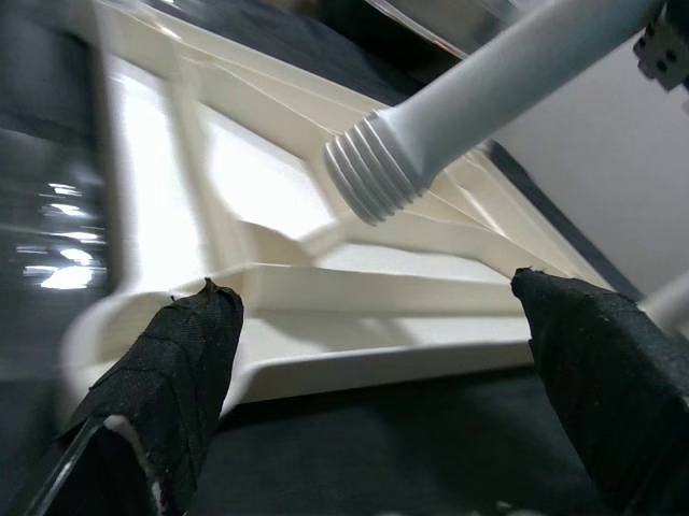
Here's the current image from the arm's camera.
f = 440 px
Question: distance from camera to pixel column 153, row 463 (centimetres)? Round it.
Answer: About 6 centimetres.

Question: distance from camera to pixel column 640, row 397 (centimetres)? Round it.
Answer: About 7 centimetres.

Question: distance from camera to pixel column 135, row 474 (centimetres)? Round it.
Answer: About 6 centimetres.

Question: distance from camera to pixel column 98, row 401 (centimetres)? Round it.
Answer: About 6 centimetres.

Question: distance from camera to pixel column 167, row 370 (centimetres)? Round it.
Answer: About 7 centimetres.

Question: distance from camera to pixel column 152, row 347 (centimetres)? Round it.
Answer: About 7 centimetres.

